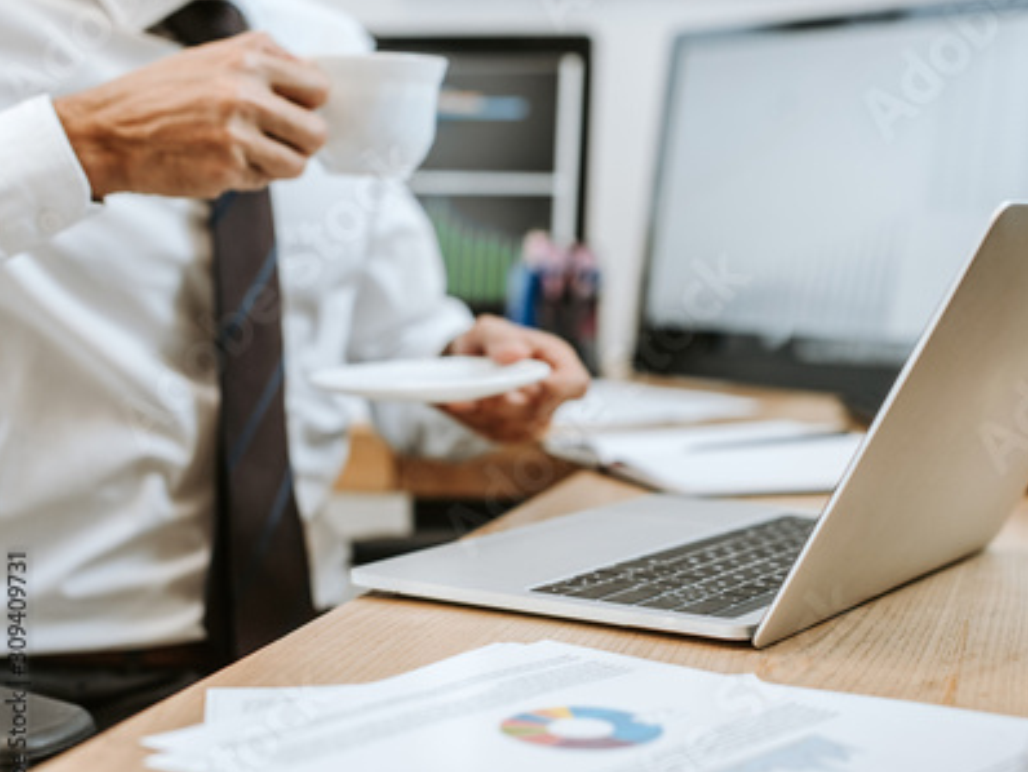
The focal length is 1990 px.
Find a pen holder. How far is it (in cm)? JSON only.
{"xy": [556, 293], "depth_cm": 162.7}
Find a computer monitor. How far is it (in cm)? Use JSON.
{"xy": [504, 153], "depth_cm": 175.1}
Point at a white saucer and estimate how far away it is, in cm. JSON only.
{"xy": [432, 378], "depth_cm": 113.7}
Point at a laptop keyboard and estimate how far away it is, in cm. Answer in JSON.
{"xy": [701, 571], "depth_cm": 96.9}
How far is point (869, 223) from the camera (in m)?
1.593
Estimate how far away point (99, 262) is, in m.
1.221
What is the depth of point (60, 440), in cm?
120.4
